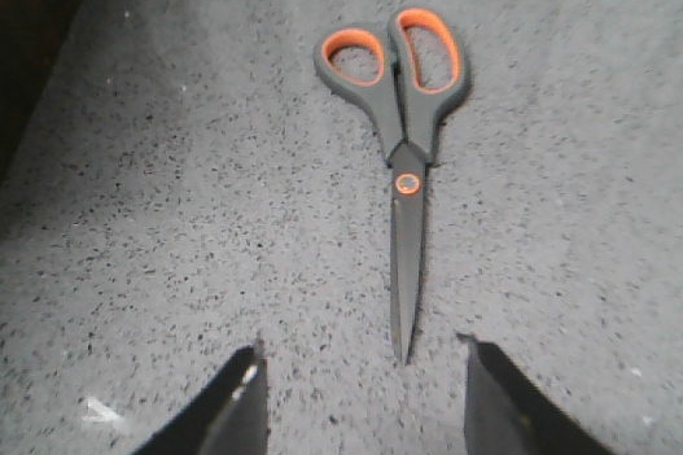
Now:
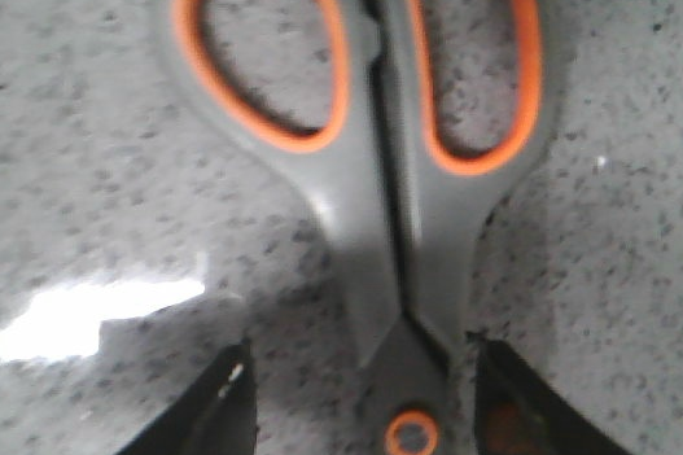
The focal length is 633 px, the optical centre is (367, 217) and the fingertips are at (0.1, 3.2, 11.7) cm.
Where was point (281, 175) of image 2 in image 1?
[356, 96]
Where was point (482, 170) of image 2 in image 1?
[436, 91]
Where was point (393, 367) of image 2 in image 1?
[400, 157]
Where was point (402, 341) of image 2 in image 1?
[404, 148]
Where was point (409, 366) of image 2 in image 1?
[407, 157]
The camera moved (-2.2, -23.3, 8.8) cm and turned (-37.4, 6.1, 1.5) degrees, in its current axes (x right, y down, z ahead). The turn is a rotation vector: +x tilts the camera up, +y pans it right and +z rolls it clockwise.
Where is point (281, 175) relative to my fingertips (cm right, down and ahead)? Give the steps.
Same point in image 1: (356, 96)
Lens distortion: small
Without the rotation = (356, 96) rotated by (37.4, -6.1, -1.5) degrees = (251, -495)
Parallax in y = -495 - 175 = -670 px
Pixels from centre = -495 - 217 = -712 px
Depth = (focal length * move down - pixels from centre * move ahead) / parallax = (633 * (-23.3) - (-712) * 8.8) / (-670) = (-14748.9 - (-6265.6)) / (-670) = -8483.3 / (-670) = 12.7 cm
Right of the camera = (x - centre x) * depth / focal length = (281 - 367) * 12.7 / 633 = -1.7 cm
Down from the camera = (y - centre y) * depth / focal length = (175 - 217) * 12.7 / 633 = -0.8 cm
Offset = (right, down, depth) - fingertips = (-1.7, -0.8, 12.7) - (0.1, 3.2, 11.7) = (-1.8, -4.0, 1.0) cm
Between the fingers? no
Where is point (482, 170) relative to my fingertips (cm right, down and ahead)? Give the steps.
Same point in image 1: (436, 91)
Lens distortion: small
Without the rotation = (436, 91) rotated by (37.4, -6.1, -1.5) degrees = (370, -501)
Parallax in y = -501 - 170 = -671 px
Pixels from centre = -501 - 217 = -718 px
Depth = (focal length * move down - pixels from centre * move ahead) / parallax = (633 * (-23.3) - (-718) * 8.8) / (-671) = (-14748.9 - (-6318.4)) / (-671) = -8430.5 / (-671) = 12.6 cm
Right of the camera = (x - centre x) * depth / focal length = (482 - 367) * 12.6 / 633 = 2.3 cm
Down from the camera = (y - centre y) * depth / focal length = (170 - 217) * 12.6 / 633 = -0.9 cm
Offset = (right, down, depth) - fingertips = (2.3, -0.9, 12.6) - (0.1, 3.2, 11.7) = (2.2, -4.1, 0.9) cm
Between the fingers? no
